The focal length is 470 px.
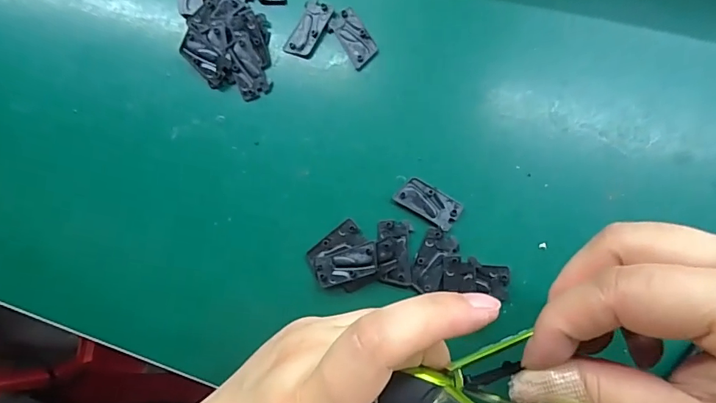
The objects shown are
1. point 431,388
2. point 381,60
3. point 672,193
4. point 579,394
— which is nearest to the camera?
point 579,394

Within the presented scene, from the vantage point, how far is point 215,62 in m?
0.273

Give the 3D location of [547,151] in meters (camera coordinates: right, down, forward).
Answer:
(0.100, -0.026, 0.241)

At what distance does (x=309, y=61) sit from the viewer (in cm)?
26.9

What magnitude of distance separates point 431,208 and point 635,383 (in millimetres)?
127

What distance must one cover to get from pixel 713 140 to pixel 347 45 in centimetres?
19.5

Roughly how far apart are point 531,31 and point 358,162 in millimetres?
116

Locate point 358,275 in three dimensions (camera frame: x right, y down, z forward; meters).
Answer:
(0.001, 0.039, 0.243)

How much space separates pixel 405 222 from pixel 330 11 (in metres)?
0.128

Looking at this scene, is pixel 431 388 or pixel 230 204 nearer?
pixel 431 388

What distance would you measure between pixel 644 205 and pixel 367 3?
7.15 inches

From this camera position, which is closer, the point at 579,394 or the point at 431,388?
the point at 579,394

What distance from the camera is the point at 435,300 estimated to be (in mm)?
145

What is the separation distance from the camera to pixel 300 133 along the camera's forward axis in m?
0.265

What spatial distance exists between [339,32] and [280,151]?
7.5cm

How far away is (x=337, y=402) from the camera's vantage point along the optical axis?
13.9 centimetres

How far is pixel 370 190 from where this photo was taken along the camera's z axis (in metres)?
0.254

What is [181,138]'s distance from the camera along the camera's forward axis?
27.7cm

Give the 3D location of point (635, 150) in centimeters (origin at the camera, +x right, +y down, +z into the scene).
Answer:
(14.1, -2.6, 23.1)

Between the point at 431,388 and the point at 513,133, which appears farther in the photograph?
the point at 513,133

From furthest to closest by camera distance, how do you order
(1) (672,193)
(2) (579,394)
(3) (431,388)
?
1. (1) (672,193)
2. (3) (431,388)
3. (2) (579,394)

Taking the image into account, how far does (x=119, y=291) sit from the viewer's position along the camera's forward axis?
11.19 inches

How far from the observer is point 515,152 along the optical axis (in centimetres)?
24.4
